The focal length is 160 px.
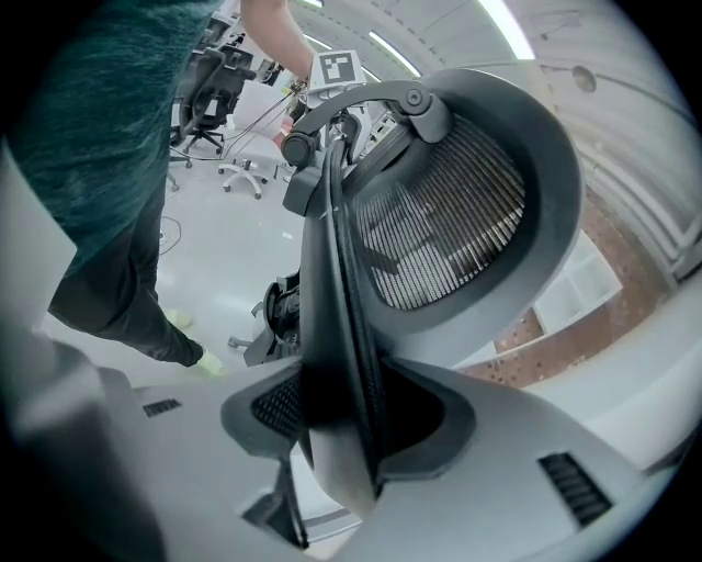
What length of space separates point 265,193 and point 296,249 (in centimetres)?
74.1

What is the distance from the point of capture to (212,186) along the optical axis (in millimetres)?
1127

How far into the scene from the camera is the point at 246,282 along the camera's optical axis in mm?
1020

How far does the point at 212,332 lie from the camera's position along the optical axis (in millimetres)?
773

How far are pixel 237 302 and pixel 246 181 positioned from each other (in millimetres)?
1270

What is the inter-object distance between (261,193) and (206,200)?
19.86 inches

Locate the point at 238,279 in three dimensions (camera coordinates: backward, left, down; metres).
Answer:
(-0.998, 0.763, 0.016)

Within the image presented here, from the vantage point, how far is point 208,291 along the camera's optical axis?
85.2 cm

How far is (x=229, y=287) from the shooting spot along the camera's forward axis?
941mm

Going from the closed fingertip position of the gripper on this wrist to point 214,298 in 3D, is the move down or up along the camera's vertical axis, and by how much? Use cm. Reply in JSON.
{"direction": "down", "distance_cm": 7.8}

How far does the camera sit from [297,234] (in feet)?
4.85

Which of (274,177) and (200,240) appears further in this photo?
(274,177)

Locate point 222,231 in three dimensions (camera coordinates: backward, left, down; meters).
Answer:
(-1.056, 0.987, -0.353)

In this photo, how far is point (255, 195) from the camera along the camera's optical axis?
1381mm

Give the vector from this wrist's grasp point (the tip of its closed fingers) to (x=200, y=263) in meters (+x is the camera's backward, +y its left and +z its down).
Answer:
(-0.771, 1.001, -0.141)

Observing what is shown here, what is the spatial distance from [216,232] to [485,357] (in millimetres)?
2232

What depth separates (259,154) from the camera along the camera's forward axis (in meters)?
1.06

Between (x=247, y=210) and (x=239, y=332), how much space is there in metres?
1.03

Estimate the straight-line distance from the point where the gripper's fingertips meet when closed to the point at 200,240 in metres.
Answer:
1.39

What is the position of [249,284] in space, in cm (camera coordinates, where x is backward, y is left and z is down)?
(-102.6, 69.2, 5.3)

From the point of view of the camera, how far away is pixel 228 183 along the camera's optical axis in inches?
45.89

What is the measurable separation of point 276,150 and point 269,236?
2.651 feet

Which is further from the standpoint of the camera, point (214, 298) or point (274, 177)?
point (274, 177)
